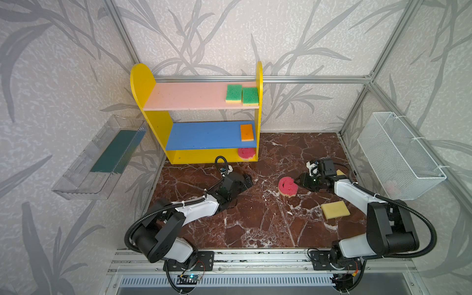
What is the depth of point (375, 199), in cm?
49.9
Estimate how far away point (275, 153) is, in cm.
112.9
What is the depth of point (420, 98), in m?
0.719
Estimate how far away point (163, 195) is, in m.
0.951
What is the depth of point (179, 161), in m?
1.077
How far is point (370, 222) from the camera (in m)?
0.473
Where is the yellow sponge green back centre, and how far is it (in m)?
(250, 95), 0.787 m
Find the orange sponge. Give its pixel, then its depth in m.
(246, 130), 1.031 m
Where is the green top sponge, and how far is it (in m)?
(233, 95), 0.790 m
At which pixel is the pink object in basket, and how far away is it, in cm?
(394, 188), 73.2 cm
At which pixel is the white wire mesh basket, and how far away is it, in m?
(409, 173), 0.624 m
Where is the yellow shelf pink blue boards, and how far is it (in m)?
(183, 143), 0.980 m
